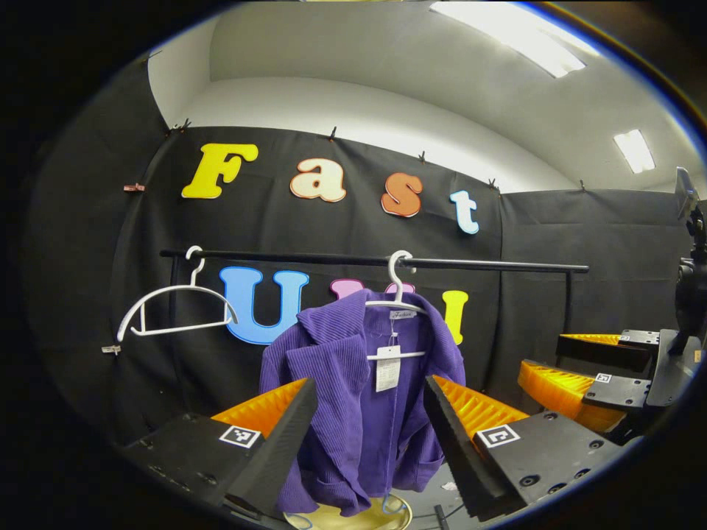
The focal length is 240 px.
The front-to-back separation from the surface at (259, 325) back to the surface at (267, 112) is 47.3 centimeters.
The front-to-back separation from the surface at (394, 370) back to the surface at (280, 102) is 93.3 centimeters.
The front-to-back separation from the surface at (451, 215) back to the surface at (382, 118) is 42.1 centimeters.
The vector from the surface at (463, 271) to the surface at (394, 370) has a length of 80.3 centimeters.
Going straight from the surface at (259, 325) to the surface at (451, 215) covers 103.4 centimeters.
